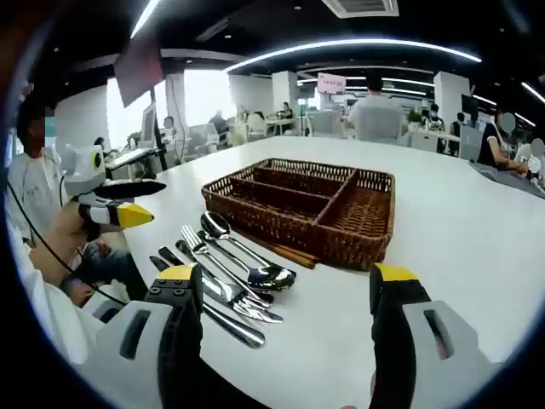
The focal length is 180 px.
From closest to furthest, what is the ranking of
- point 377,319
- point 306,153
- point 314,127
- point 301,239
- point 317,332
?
point 377,319
point 317,332
point 301,239
point 306,153
point 314,127

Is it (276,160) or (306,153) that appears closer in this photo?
(276,160)

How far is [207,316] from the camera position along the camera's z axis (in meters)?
0.148

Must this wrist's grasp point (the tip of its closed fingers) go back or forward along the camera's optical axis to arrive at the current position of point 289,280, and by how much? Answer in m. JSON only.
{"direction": "forward", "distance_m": 0.041}

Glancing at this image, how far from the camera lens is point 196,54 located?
9.215 feet

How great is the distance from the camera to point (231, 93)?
432.8cm

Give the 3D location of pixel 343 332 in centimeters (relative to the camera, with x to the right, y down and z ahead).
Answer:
(5.8, 13.5, 12.6)

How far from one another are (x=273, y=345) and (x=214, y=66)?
5381mm

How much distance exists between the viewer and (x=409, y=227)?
25.3 cm

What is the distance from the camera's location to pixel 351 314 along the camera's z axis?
14.3 cm

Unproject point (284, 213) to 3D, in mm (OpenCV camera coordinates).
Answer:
(4, 39, 326)

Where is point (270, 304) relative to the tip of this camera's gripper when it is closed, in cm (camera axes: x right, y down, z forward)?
(-2.4, 6.6, 3.9)

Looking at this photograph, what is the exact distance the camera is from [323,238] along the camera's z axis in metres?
0.212

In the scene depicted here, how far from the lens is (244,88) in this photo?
15.126ft

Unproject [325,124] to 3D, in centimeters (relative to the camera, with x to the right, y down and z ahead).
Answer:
(51.8, -80.6, 202.2)

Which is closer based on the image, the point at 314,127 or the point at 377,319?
the point at 377,319

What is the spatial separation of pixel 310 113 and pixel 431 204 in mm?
2026

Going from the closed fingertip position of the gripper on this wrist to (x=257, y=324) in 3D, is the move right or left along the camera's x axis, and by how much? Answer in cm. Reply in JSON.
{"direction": "left", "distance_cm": 3.6}

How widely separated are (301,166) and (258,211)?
24.8 cm

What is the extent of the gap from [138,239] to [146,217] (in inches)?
9.13

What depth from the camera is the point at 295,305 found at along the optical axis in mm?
164

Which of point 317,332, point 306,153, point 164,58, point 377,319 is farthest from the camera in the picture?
point 164,58

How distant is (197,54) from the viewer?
2.833m

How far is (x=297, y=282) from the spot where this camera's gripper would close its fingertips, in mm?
84

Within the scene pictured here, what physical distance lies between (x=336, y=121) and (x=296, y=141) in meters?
1.120

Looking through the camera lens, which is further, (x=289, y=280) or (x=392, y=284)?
(x=289, y=280)

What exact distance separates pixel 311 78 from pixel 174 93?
158.12 inches
